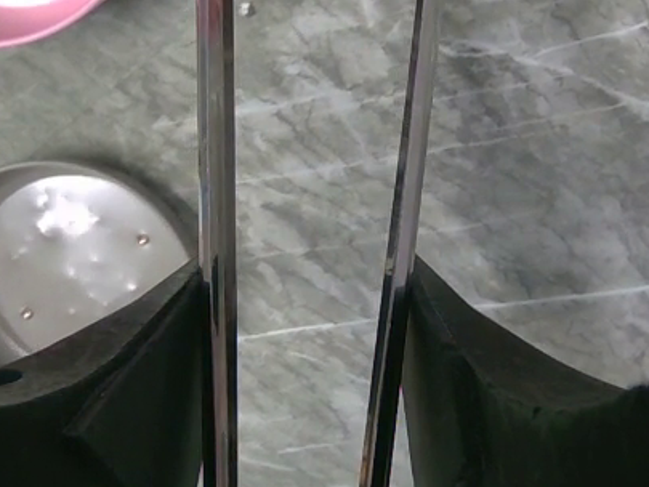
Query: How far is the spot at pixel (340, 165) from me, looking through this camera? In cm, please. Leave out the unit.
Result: 23.7
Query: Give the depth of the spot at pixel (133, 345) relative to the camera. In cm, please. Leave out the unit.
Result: 9.1
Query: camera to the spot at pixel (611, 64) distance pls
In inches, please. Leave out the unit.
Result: 7.9
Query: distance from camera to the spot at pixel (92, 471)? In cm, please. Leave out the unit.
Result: 7.1
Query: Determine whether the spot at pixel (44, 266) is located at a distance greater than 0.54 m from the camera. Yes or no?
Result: No
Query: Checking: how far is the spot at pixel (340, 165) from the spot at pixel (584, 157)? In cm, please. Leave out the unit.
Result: 8.8
